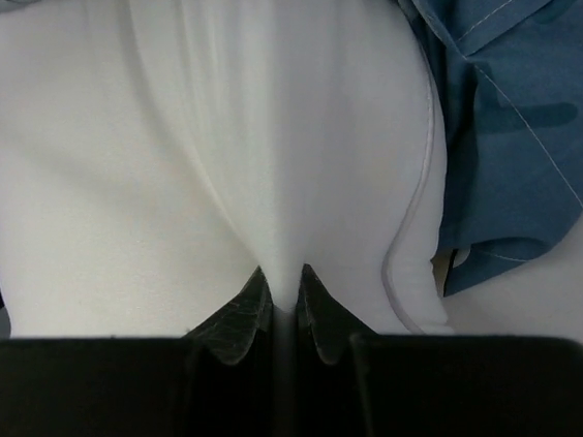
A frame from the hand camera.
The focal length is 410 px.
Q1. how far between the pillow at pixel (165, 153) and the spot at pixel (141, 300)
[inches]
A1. About 2.4 inches.

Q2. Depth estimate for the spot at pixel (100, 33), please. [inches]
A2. About 7.4 inches.

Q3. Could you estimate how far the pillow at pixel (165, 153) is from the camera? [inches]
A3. About 6.7 inches.

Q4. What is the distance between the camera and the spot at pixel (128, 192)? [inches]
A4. About 6.7 inches.

